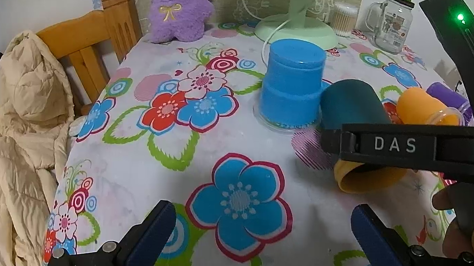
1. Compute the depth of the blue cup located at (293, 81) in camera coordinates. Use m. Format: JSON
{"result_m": 0.18}
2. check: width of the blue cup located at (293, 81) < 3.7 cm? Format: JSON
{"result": false}
